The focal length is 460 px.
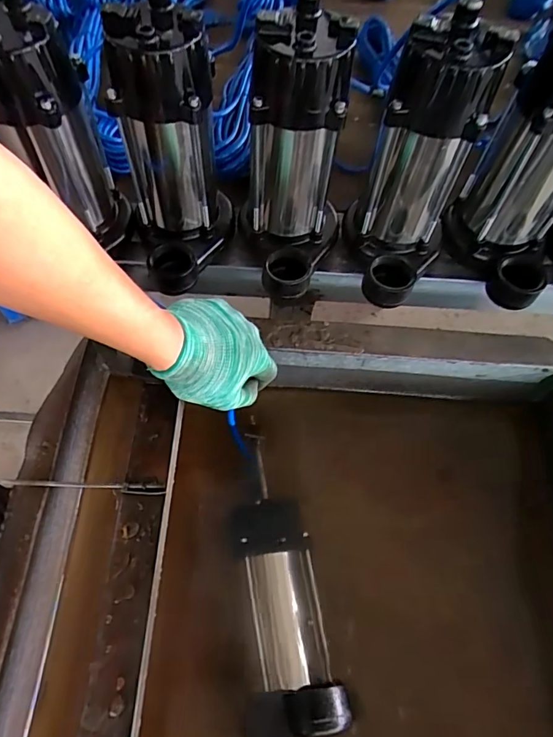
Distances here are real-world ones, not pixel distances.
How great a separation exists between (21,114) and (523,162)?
492 mm

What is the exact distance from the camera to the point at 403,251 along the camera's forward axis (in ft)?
1.845

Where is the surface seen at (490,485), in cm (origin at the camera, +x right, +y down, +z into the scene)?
(25.9, 14.3, 57.2)

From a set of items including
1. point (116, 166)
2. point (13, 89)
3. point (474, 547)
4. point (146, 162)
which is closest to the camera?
point (13, 89)

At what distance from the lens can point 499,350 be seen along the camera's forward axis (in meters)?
0.540

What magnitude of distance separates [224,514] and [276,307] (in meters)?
0.284

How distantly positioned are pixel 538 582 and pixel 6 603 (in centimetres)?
53.6

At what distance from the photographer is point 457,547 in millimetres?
562

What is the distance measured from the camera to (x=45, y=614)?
0.427 metres

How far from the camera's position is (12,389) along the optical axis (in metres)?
1.364

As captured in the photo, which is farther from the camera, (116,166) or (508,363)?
(116,166)

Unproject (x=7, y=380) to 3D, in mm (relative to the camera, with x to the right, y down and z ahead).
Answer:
(-829, 38, 1372)

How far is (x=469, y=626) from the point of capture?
535 mm

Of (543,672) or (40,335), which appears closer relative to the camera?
(543,672)

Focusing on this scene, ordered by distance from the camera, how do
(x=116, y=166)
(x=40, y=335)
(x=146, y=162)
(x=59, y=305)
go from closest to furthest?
1. (x=59, y=305)
2. (x=146, y=162)
3. (x=116, y=166)
4. (x=40, y=335)

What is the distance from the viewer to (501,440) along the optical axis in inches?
23.09

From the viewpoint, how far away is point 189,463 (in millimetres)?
624

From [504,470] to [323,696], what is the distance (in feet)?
1.088

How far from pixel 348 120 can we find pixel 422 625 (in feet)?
2.413

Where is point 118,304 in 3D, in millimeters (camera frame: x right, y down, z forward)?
(-116, -47, 333)

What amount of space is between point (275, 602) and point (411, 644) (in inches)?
7.17

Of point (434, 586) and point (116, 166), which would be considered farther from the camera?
point (116, 166)

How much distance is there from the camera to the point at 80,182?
514 mm
